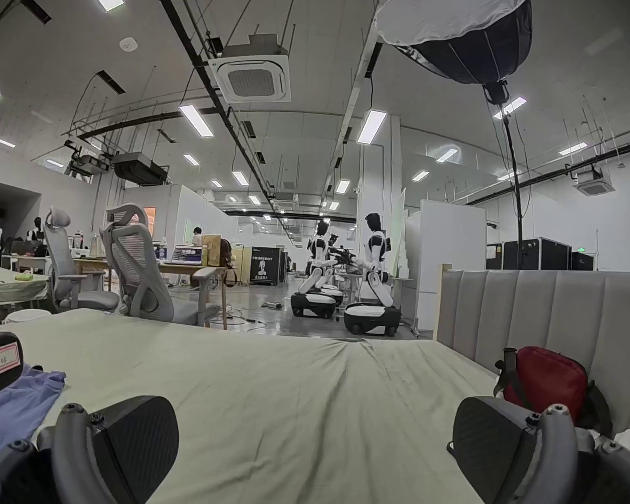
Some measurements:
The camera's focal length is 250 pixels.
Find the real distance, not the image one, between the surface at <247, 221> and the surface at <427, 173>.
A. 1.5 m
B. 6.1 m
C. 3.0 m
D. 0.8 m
B
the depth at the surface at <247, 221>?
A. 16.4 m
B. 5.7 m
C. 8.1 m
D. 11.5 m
C
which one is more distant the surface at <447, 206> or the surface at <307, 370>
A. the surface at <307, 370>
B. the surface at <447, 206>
B
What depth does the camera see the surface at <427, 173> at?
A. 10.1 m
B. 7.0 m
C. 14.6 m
B
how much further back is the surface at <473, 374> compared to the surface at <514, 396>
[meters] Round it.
0.2 m
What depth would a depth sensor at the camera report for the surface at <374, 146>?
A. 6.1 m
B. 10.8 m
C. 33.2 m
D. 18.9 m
A
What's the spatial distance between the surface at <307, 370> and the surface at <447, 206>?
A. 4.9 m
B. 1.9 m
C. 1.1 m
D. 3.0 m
D
